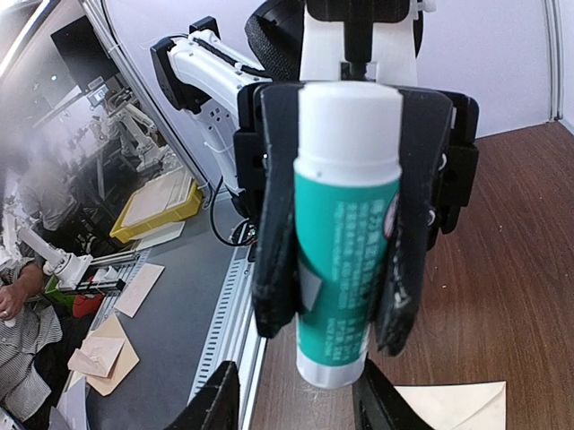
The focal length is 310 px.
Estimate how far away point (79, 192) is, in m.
2.539
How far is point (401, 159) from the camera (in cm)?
6.9
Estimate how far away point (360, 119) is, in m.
0.044
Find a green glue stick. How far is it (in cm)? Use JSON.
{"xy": [347, 169], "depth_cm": 4.7}
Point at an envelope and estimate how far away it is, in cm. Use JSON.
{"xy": [471, 407], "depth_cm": 26.9}
